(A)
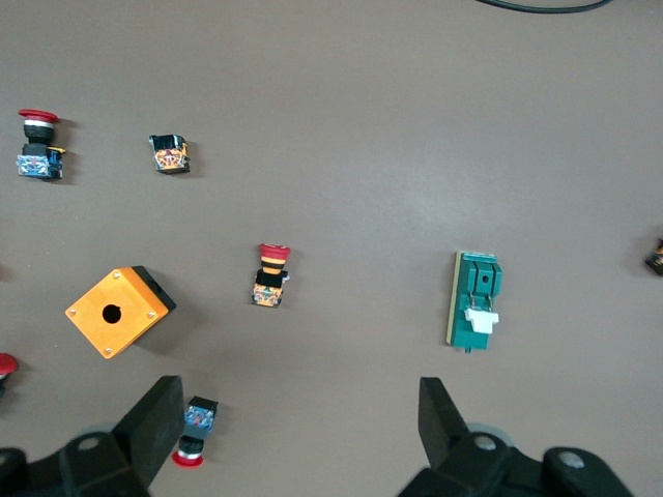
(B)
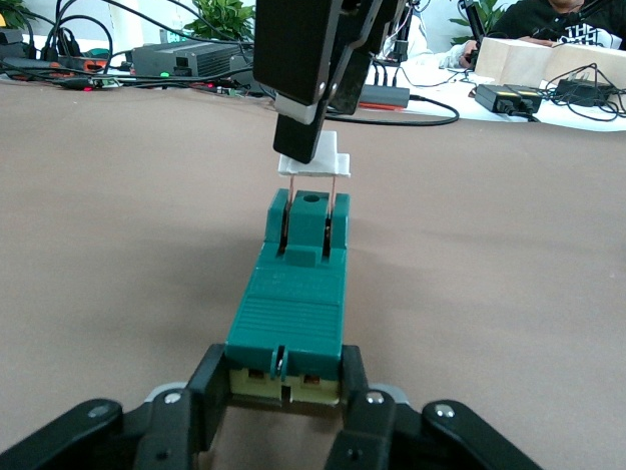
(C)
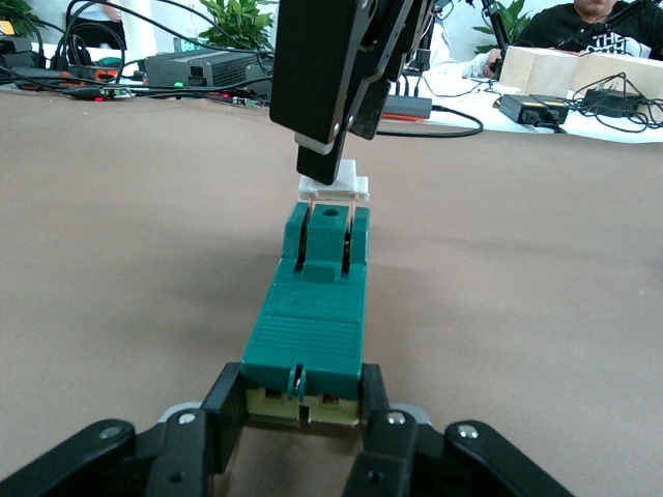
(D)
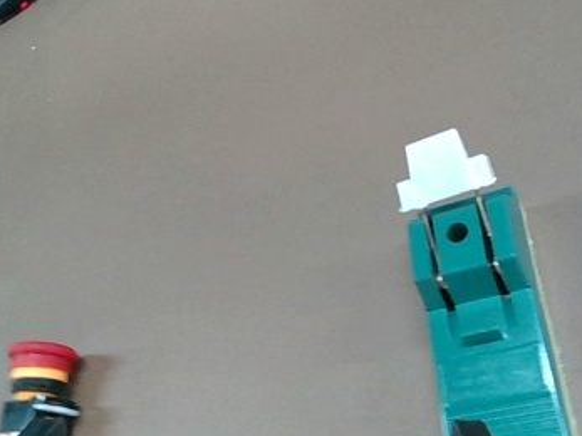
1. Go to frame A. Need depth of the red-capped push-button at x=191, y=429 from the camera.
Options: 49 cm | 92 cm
49 cm
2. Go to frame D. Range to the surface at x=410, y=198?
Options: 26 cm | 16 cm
26 cm
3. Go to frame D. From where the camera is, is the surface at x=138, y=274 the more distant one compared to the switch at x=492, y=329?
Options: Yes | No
Yes
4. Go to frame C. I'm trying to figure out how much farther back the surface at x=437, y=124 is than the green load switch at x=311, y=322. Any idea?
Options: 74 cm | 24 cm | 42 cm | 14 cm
42 cm
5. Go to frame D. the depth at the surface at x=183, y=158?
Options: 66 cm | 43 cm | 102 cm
43 cm
